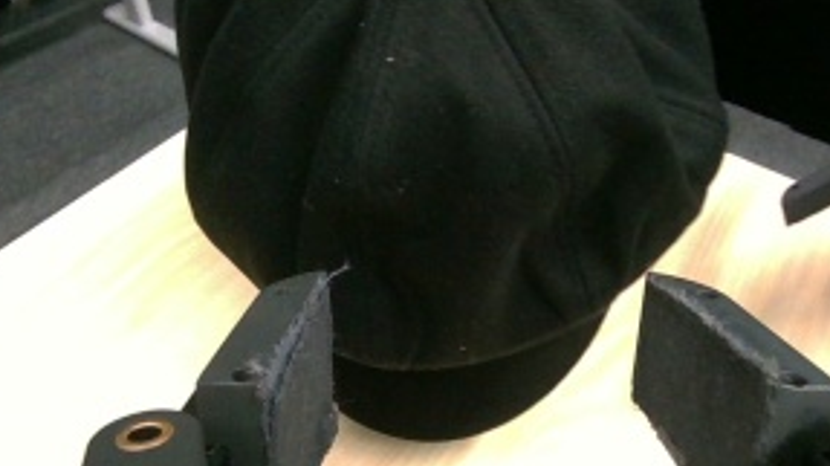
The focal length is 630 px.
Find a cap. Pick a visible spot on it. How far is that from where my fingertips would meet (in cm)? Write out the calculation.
Where the fingertips would meet: pixel (484, 322), depth ≈ 11.4 cm
Cap: pixel (441, 151), depth ≈ 18.7 cm
Ahead = object depth − fingertip depth = 18.7 − 11.4 = 7.3 cm
Right of the fingertips ≈ -0.7 cm
Down from the fingertips ≈ -4.6 cm
Distance = √(ahead² + right² + down²) = √(7.3² + (-0.7)² + (-4.6)²) = 8.7 cm
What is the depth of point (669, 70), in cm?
23.2
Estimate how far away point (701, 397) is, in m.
0.085
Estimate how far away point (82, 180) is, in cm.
136.2
